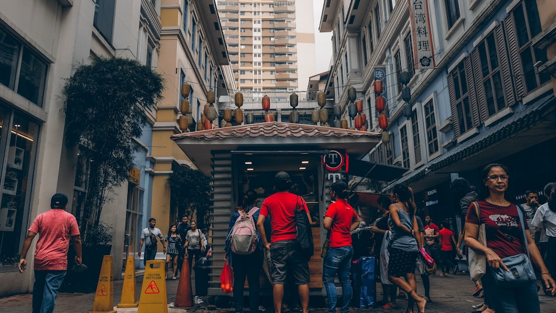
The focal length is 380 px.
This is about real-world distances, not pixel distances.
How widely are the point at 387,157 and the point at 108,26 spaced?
1625 cm

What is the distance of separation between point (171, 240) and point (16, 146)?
5.00m

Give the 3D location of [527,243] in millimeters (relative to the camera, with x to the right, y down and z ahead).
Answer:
(2094, 728, 3229)

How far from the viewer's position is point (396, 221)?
18.1 ft

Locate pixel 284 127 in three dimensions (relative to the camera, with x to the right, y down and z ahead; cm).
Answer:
(13, -59, 780)

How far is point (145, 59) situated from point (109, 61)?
8.32m

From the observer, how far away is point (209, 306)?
6938mm

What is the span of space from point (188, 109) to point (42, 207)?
5.42 metres

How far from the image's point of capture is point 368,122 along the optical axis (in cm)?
2708

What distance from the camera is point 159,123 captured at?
63.2 ft

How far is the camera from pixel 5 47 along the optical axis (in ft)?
26.0

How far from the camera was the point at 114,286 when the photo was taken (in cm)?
1061

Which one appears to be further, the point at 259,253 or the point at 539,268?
the point at 259,253

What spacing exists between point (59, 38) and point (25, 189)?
154 inches

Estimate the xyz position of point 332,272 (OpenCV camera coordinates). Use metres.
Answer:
(0.76, 1.63, 5.39)

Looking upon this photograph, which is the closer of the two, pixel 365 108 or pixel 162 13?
pixel 162 13

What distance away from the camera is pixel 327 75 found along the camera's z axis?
4556cm

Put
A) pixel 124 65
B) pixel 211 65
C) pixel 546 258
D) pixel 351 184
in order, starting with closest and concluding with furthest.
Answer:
pixel 546 258 → pixel 124 65 → pixel 351 184 → pixel 211 65

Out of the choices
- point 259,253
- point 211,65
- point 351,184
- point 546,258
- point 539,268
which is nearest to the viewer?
point 539,268

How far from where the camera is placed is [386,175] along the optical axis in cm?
1184

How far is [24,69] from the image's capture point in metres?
8.48

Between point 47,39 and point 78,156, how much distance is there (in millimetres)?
3059

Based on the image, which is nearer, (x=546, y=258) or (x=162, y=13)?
(x=546, y=258)
